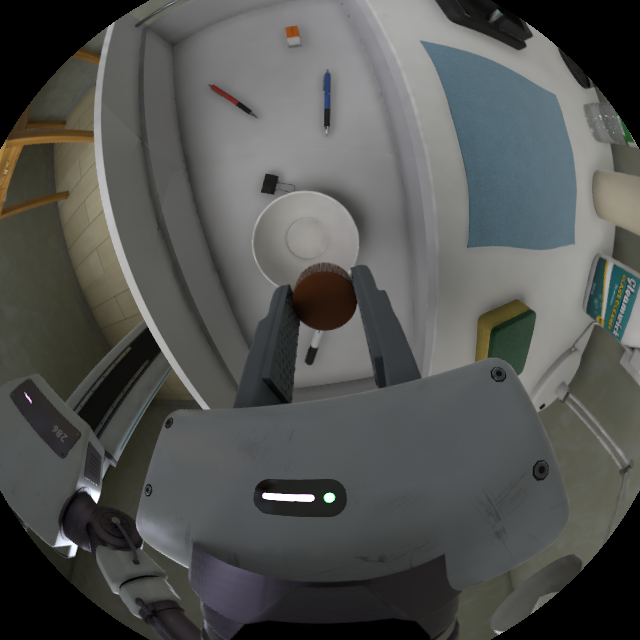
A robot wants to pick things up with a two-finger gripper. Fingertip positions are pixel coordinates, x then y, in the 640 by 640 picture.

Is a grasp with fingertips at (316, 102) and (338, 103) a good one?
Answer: Yes

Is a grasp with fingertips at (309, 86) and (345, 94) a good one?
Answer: Yes

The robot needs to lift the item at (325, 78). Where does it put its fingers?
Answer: [[317, 100], [338, 101]]

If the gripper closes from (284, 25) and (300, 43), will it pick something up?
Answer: No

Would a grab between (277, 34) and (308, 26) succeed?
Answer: Yes

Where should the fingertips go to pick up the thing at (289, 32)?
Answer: [[281, 38], [305, 35]]

